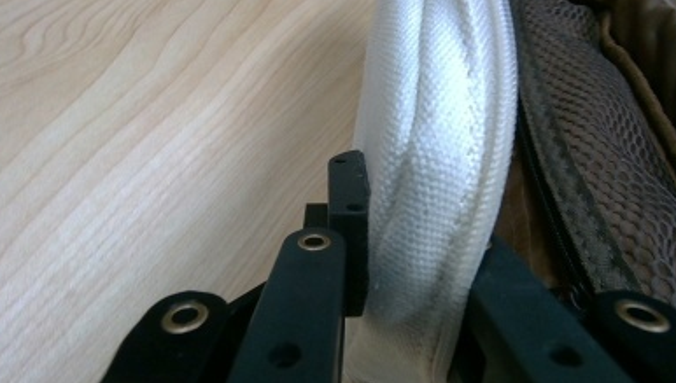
How far apart, point to point, are the point at x=324, y=301 and the point at x=70, y=191 in inches? Leave out the unit. -> 5.0
Depth of the point at x=324, y=301 from the viewer in inches? Leave out the unit. -> 2.4
Pick the nearer of the point at x=53, y=172 and the point at x=303, y=79. -> point at x=53, y=172
At what distance from the camera does the point at x=114, y=126 appear in inches? Leave out the unit. -> 6.3
Is the distance from the camera to the point at x=391, y=320 smaller than the distance from the camera to the point at x=337, y=137? Write 1 for yes and 0 for no. -> 1
Calculate the distance from the point at x=337, y=137 to the point at x=53, y=172. I need it in inches. Leave out the unit. -> 4.7
If I'm looking through this camera, how far away is the point at x=70, y=191 in inches? Leave out the unit. -> 5.6
How far apart are the point at x=303, y=79 and the point at x=391, y=320 in real space, point to point in inches? Leave out the unit. -> 6.3
